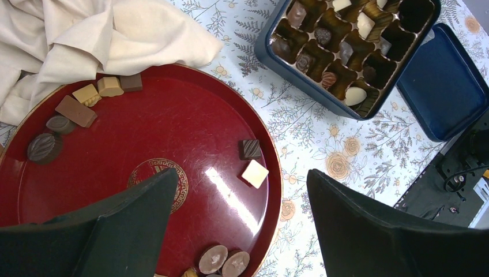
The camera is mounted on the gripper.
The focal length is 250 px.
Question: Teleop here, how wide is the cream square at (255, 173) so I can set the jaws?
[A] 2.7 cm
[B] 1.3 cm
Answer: A

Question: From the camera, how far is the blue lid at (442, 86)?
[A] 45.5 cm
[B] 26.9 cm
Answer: A

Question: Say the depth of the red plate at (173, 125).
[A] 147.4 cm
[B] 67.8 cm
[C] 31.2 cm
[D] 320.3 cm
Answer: C

